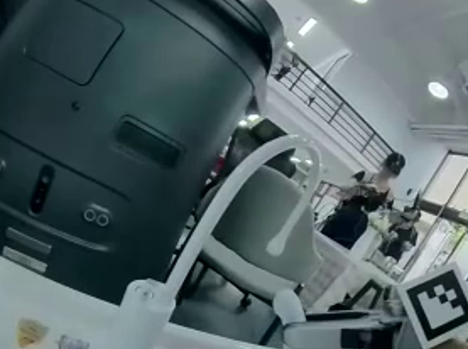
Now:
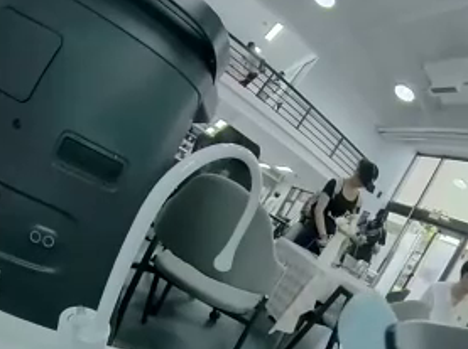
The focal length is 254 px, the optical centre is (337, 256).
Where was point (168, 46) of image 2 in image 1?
[225, 38]
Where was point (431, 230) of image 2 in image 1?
[460, 230]
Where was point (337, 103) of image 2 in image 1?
[369, 99]
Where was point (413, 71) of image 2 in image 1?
[447, 68]
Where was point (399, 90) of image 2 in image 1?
[433, 87]
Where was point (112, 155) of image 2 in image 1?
[170, 141]
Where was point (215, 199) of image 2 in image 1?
[261, 188]
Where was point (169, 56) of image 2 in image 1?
[227, 48]
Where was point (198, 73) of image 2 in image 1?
[253, 66]
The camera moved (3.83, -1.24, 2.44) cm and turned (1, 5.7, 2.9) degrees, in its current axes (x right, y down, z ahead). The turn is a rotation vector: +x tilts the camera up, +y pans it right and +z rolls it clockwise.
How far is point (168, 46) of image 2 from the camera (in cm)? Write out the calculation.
Same point in image 1: (225, 38)
Lens distortion: too large to triangulate
Estimated depth ≈ 32.0 cm
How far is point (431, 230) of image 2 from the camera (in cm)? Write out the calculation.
Same point in image 1: (460, 230)
Lens distortion: too large to triangulate
Estimated depth ≈ 537.7 cm
